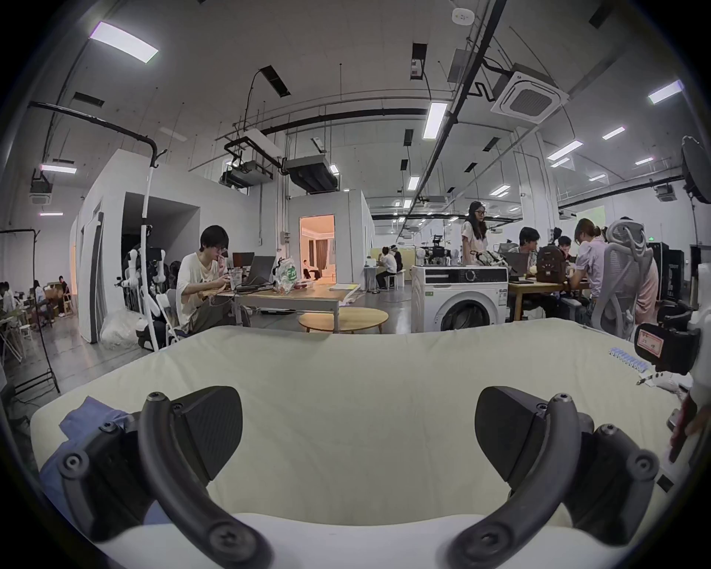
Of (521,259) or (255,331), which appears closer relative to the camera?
(255,331)

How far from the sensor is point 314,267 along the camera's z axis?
6272 mm

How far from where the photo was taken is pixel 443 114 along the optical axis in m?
2.595

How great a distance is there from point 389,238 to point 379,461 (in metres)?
7.147

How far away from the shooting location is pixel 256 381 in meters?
0.500

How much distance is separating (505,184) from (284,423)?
26.701 feet

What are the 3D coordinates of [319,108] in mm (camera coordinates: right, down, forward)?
(-868, -4197, 3828)

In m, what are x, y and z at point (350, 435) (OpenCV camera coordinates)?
(-0.011, 0.279, 0.327)

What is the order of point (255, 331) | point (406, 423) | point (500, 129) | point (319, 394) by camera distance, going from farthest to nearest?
point (500, 129) > point (255, 331) > point (319, 394) > point (406, 423)

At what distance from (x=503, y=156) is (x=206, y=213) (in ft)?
27.536

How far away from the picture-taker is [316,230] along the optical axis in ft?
20.235

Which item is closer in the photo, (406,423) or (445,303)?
(406,423)

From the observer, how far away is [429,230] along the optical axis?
6937 millimetres

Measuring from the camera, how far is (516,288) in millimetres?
1127

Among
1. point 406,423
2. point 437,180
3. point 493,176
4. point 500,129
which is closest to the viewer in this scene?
point 406,423

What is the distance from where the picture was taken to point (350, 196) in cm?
593.5

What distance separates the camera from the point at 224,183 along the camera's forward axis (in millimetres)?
4577

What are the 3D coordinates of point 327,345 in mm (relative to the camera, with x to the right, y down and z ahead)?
(-111, 239, 814)

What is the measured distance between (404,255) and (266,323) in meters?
4.607

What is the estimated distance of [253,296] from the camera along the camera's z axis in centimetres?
106.2

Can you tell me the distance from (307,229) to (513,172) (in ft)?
23.022

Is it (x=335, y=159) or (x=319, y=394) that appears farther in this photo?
(x=335, y=159)

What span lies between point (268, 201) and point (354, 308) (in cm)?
501.0
